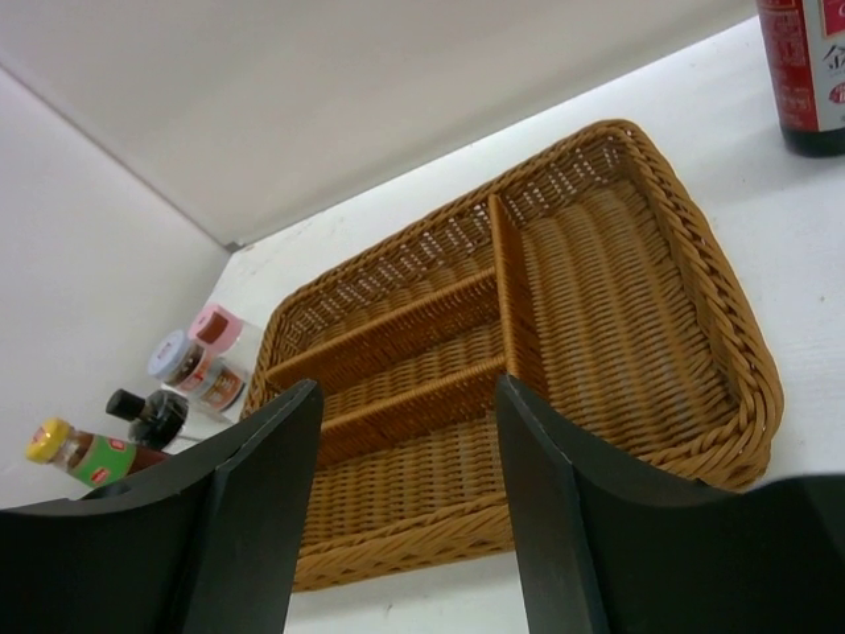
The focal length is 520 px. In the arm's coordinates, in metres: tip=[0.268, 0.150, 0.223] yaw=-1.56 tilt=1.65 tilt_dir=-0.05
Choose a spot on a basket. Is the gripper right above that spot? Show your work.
Basket: at (576, 276)
Spot straight below the gripper: (637, 579)
Error right in the image ≈ 0.020 m, after correcting for the viewing angle (in raw pixels, the point is left of the landing spot)
Error up in the image ≈ 0.218 m
Image right, in the arm's axes = (cos(yaw), sin(yaw)) = (cos(-1.56), sin(-1.56)) = (0.011, -1.000)
Image up, in the arm's axes = (-sin(yaw), cos(yaw)) = (1.000, 0.011)
Move = error right * image right + error up * image up = 0.020 * (0.011, -1.000) + 0.218 * (1.000, 0.011) = (0.218, -0.018) m
New position = tip + move = (0.268, 0.150) + (0.218, -0.018) = (0.486, 0.132) m
Distance to move = sqrt(0.218^2 + (-0.018)^2) = 0.219 m
Lined up (within 0.02 m)? 0.219 >= 0.02, so no
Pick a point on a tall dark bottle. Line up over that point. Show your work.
Tall dark bottle: at (802, 29)
Spot straight below the gripper: (637, 579)
Error right in the image ≈ 0.195 m
Error up in the image ≈ 0.222 m
Image right, in the arm's axes = (cos(yaw), sin(yaw)) = (cos(-1.56), sin(-1.56)) = (0.011, -1.000)
Image up, in the arm's axes = (-sin(yaw), cos(yaw)) = (1.000, 0.011)
Move = error right * image right + error up * image up = 0.195 * (0.011, -1.000) + 0.222 * (1.000, 0.011) = (0.224, -0.193) m
New position = tip + move = (0.268, 0.150) + (0.224, -0.193) = (0.492, -0.043) m
Distance to move = sqrt(0.224^2 + (-0.193)^2) = 0.296 m
Lined up already (within 0.02 m)? 0.296 >= 0.02, so no
